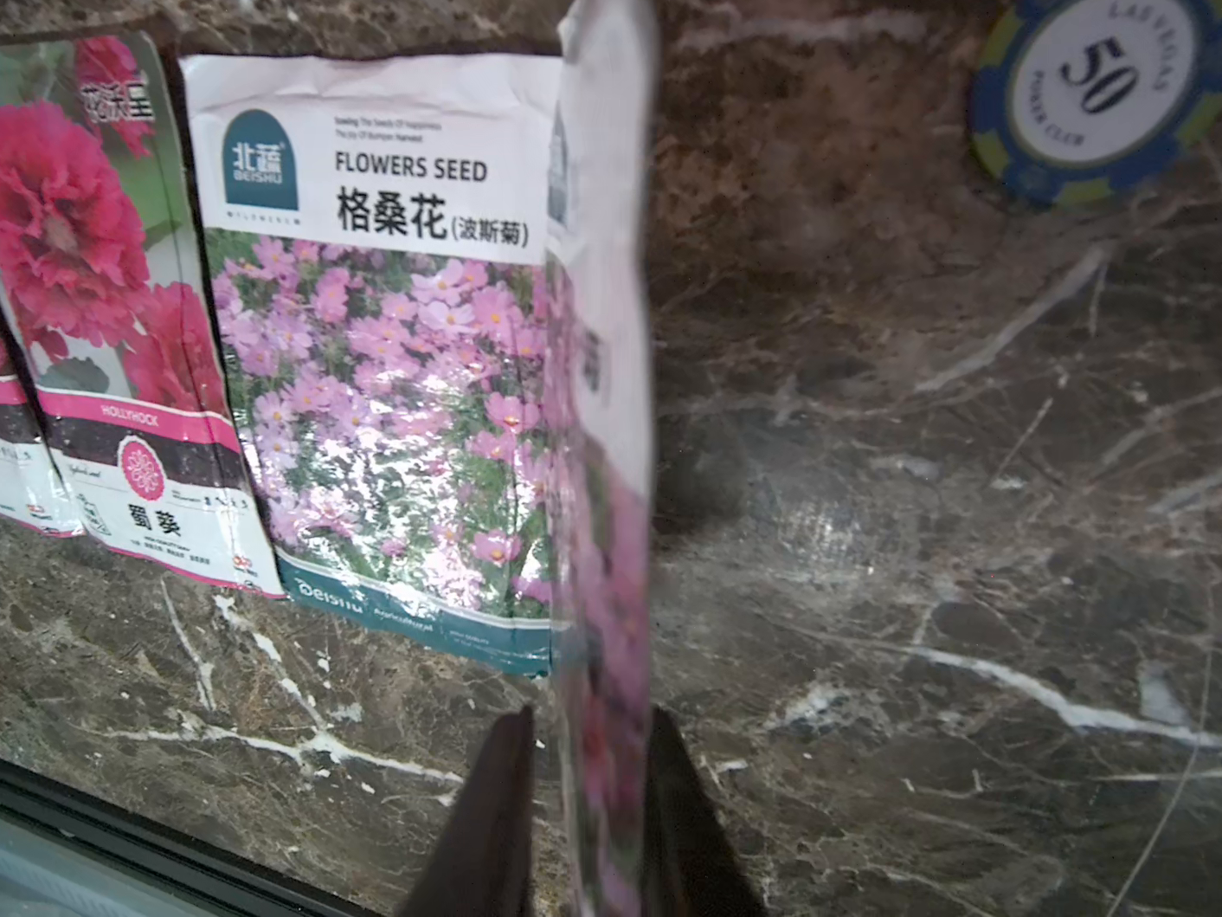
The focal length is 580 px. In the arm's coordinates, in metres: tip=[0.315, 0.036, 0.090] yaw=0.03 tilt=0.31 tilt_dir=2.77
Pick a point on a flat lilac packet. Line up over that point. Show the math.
Flat lilac packet: pixel (378, 364)
Spot straight below the gripper: (655, 506)
Offset right in the image ≈ -0.081 m
Offset up in the image ≈ 0.034 m
Image right, in the arm's axes = (cos(yaw), sin(yaw)) = (cos(0.03), sin(0.03)) = (1.000, 0.030)
Image up, in the arm's axes = (-sin(yaw), cos(yaw)) = (-0.030, 1.000)
Move = offset right · image right + offset up · image up = -0.081 · (1.000, 0.030) + 0.034 · (-0.030, 1.000) = (-0.082, 0.032) m
New position = tip + move = (0.315, 0.036) + (-0.082, 0.032) = (0.233, 0.068) m
Length of the move = √((-0.082)² + 0.032²) = 0.088 m
Lined up before moving (within 0.02 m)? 0.088 ≥ 0.02, so no
